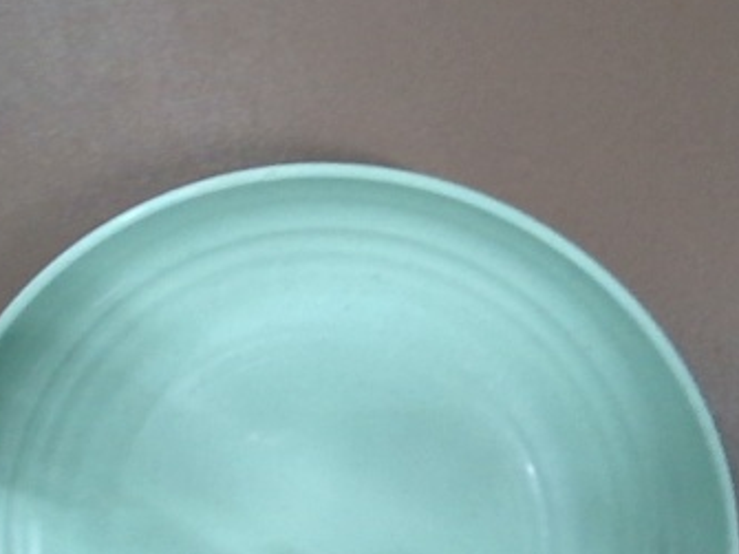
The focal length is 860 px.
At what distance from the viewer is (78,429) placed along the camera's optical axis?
21.6cm

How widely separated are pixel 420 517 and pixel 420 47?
0.396 feet

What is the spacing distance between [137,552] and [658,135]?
174mm

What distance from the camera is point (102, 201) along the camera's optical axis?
0.223 metres

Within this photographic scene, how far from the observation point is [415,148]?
224 mm

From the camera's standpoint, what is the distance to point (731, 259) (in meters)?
0.226

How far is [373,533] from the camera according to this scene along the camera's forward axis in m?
0.222

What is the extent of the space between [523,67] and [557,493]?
109mm

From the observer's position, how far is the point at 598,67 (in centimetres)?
22.4

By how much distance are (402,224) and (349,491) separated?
0.071 m

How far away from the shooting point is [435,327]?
0.219 meters

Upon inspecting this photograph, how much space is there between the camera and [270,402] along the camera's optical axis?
220mm

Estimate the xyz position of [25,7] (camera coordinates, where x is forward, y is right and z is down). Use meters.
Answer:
(0.221, -0.088, -0.068)

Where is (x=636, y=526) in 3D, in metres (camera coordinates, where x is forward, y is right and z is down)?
(0.215, 0.068, 0.064)

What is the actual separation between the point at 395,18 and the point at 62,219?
0.100 metres

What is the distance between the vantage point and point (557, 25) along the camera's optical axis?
224mm

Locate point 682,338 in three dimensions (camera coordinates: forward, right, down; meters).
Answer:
(0.226, 0.082, 0.017)

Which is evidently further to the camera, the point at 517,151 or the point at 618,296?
the point at 517,151

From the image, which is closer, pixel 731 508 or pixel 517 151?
pixel 731 508

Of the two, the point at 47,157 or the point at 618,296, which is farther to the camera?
the point at 47,157

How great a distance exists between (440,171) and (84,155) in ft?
0.302
